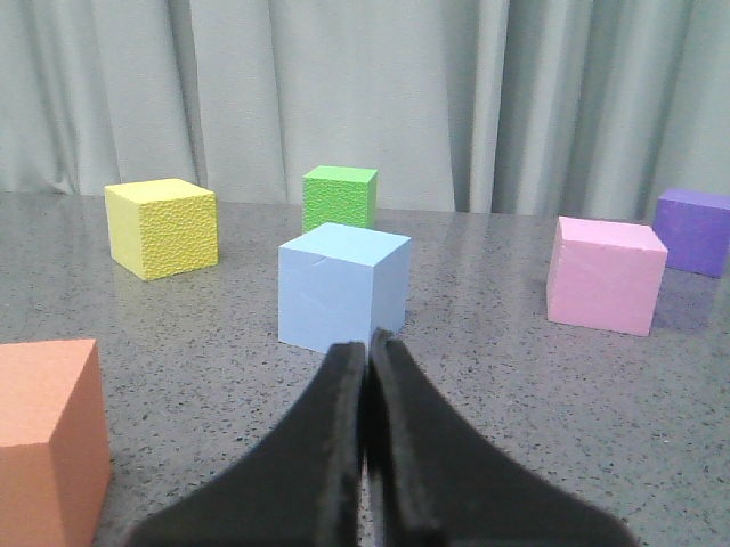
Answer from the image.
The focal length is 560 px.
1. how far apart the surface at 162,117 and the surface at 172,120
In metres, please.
Approximately 0.010 m
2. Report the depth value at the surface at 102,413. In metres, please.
Approximately 0.214 m
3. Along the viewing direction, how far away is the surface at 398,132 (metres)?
Approximately 0.625 m
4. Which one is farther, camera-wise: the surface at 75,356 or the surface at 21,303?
The surface at 21,303
